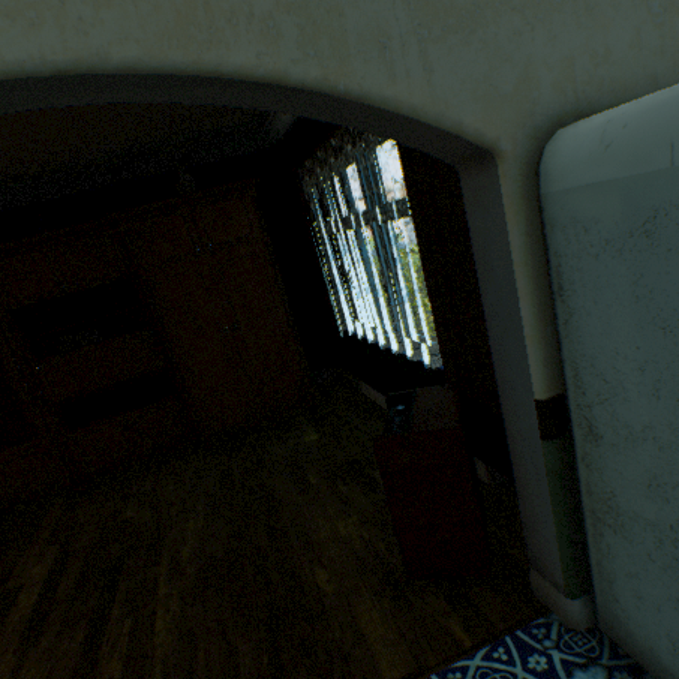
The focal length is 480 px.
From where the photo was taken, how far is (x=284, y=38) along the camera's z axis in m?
1.37

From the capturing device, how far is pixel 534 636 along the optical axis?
208cm

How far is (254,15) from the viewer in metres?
1.34

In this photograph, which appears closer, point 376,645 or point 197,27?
point 197,27

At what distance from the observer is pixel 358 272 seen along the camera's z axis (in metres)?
5.01

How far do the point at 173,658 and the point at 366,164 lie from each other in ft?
12.0

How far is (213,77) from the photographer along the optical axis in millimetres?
1355

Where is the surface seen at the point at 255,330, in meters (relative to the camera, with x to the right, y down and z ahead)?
(-0.92, -0.09, 5.25)

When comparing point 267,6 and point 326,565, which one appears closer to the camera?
point 267,6

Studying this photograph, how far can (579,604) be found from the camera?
6.65 ft

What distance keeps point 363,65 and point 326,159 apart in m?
3.08

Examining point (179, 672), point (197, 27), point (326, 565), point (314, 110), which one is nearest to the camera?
point (197, 27)

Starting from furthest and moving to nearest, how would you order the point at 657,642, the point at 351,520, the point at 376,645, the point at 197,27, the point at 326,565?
the point at 351,520, the point at 326,565, the point at 376,645, the point at 657,642, the point at 197,27

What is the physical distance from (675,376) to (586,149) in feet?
2.28

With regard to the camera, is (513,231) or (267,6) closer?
(267,6)

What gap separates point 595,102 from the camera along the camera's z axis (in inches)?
66.5

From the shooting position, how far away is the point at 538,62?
63.2 inches

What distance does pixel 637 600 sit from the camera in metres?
1.74

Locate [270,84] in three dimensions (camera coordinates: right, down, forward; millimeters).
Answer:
(-195, -716, 1404)

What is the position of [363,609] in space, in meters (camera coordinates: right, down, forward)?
(0.13, 1.45, 2.48)

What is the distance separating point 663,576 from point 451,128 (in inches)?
65.0

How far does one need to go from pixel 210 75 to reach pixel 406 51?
0.58 meters

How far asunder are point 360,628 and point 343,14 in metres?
2.58
